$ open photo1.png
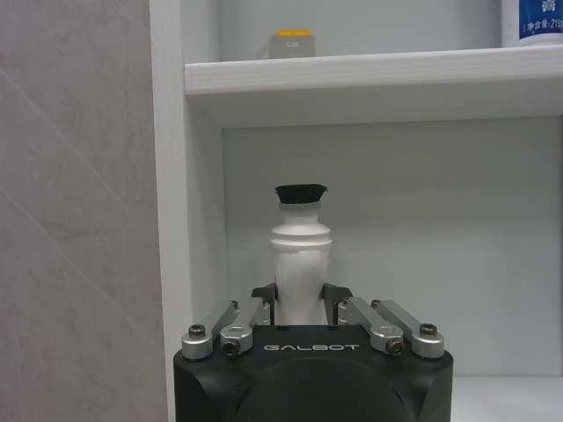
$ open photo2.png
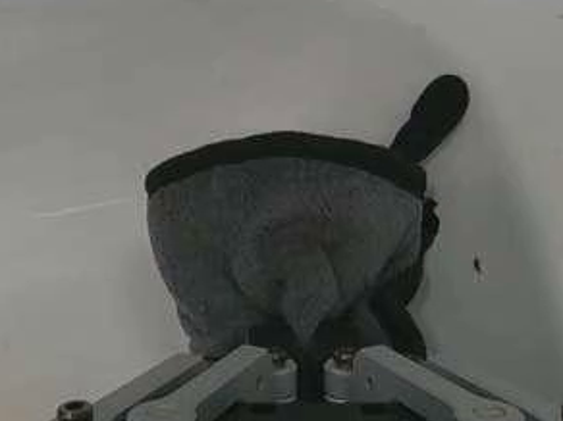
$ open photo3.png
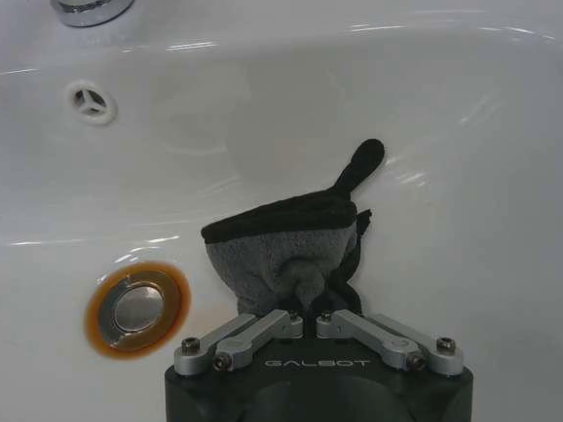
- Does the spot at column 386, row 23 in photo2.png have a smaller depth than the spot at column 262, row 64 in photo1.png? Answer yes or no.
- no
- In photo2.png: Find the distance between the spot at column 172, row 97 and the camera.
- 29.9 centimeters
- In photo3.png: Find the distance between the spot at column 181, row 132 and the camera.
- 24.6 centimeters
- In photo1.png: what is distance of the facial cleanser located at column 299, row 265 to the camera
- 21.3 centimeters
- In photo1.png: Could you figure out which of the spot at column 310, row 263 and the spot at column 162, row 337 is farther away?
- the spot at column 162, row 337
